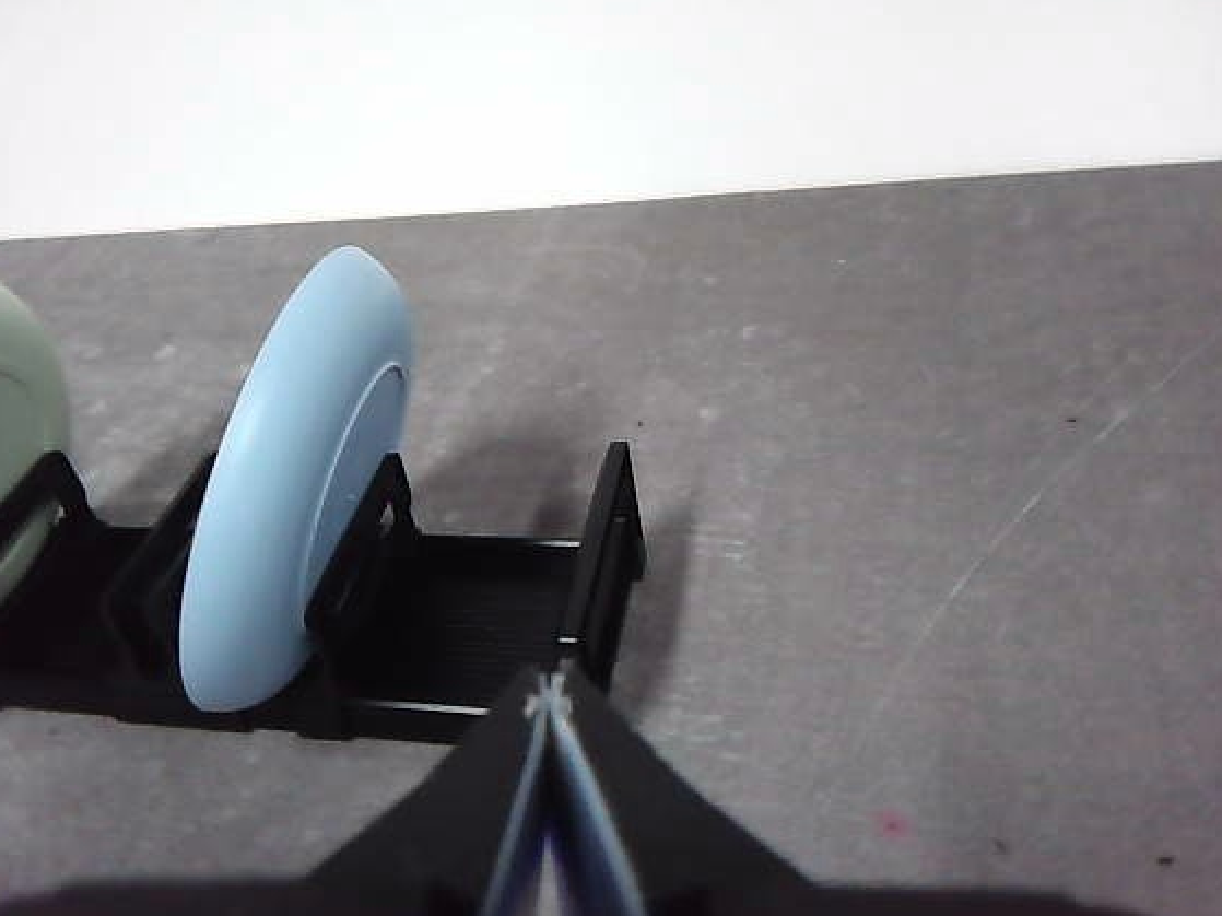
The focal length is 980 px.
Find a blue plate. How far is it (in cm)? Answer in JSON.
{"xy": [322, 405], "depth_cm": 33.7}
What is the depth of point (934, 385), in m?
0.553
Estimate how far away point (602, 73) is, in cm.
73.6
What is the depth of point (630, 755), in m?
0.103
